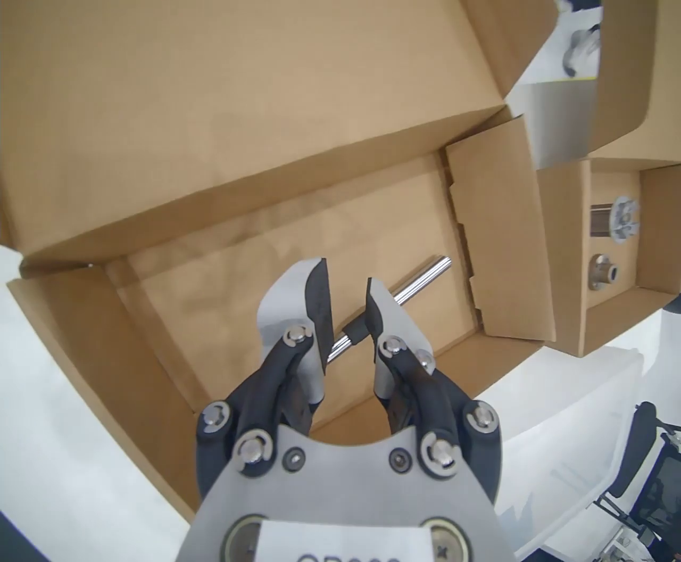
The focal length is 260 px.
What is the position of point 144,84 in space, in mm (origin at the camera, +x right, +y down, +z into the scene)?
(-100, -101, 120)

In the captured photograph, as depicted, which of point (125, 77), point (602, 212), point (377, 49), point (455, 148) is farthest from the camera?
point (602, 212)

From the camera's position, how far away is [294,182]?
0.18 meters

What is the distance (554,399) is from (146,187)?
55.5 cm

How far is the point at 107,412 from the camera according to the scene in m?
0.12

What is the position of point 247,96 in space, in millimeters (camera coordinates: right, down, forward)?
(-52, -103, 137)

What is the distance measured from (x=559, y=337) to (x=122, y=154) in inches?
16.07

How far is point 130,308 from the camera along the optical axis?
0.574 ft

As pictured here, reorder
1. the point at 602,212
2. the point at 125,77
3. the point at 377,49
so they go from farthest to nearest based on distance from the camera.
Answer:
the point at 602,212
the point at 377,49
the point at 125,77

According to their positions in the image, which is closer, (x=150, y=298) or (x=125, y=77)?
(x=125, y=77)

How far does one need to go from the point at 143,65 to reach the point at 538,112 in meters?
0.39

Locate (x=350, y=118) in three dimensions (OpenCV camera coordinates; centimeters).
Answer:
(0.6, -10.2, 15.5)

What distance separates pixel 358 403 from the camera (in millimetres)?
258

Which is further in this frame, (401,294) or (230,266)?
(401,294)

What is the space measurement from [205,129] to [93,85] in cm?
5.6

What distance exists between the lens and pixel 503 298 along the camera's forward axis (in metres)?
0.25

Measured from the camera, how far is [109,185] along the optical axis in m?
0.12

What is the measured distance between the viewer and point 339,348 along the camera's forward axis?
225 millimetres

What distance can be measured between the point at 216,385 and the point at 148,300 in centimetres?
8.4

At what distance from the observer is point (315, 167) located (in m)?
0.17

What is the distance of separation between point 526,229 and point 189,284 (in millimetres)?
278

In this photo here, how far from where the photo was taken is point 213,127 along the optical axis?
131 millimetres
